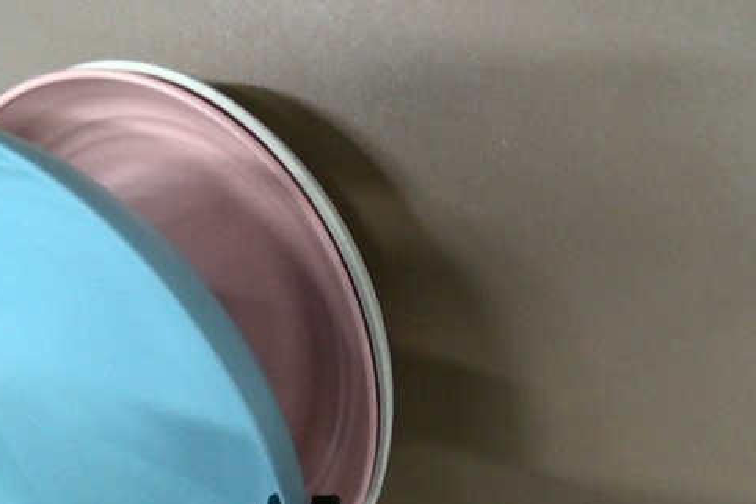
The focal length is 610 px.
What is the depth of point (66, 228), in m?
0.164
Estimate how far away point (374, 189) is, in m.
0.191
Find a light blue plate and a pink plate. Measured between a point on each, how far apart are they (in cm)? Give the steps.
Light blue plate: pixel (61, 410), depth ≈ 20.2 cm
Pink plate: pixel (182, 164), depth ≈ 19.7 cm
Offset in the image plane ≈ 9.1 cm
Depth offset = 20.2 - 19.7 = 0.5 cm
Distance = sqrt(offset in the image plane^2 + depth offset^2) = sqrt(9.1^2 + 0.5^2) = 9.1 cm
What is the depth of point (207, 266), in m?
0.203
